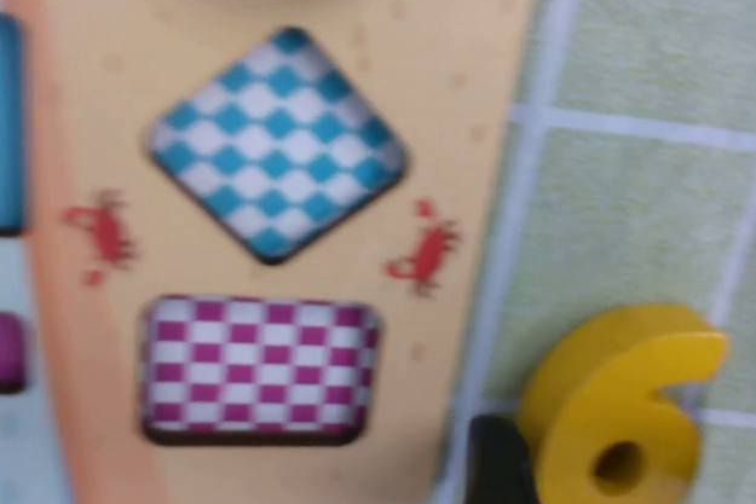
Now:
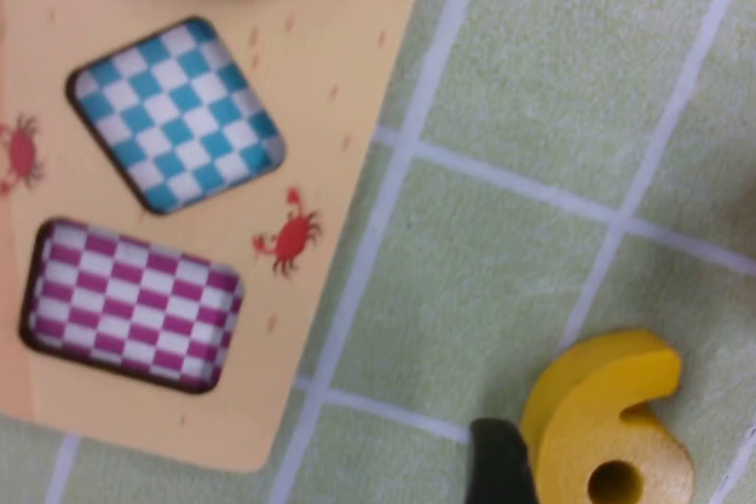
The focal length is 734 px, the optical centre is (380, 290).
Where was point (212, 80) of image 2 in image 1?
[308, 95]
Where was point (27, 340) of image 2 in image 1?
[149, 434]
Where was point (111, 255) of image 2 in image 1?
[221, 319]
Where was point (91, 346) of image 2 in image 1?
[215, 420]
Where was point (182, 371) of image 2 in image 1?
[320, 421]
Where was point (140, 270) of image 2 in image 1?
[256, 327]
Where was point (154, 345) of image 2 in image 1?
[284, 401]
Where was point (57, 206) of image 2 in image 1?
[161, 283]
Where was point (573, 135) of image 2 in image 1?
[719, 64]
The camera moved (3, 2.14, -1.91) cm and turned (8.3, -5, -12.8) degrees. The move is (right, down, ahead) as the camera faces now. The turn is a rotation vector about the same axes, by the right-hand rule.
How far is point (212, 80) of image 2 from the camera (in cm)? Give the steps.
In image 1: (308, 95)
Lens distortion: small
Without the rotation = (308, 95) rotated by (-8.3, 5, 12.8) degrees = (405, 201)
Shift in x = 405 − 212 = 193 px
Pixels from centre = 405 − 380 = 25 px
Depth = (focal length × move right − pixels from centre × move ahead) ÷ shift = (734 × 3 − 25 × (-1.91)) ÷ 193 = (2202 − (-47.75)) ÷ 193 = 2249.75 ÷ 193 = 11.7 cm
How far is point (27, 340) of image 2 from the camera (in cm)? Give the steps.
In image 1: (149, 434)
Lens distortion: small
Without the rotation = (149, 434) rotated by (-8.3, 5, 12.8) degrees = (173, 493)
Shift in y = 493 − 340 = 153 px
Pixels from centre = 493 − 290 = 203 px
Depth = (focal length × move down − pixels from centre × move ahead) ÷ shift = (734 × 2.14 − 203 × (-1.91)) ÷ 153 = (1570.76 − (-387.73)) ÷ 153 = 1958.49 ÷ 153 = 12.8 cm
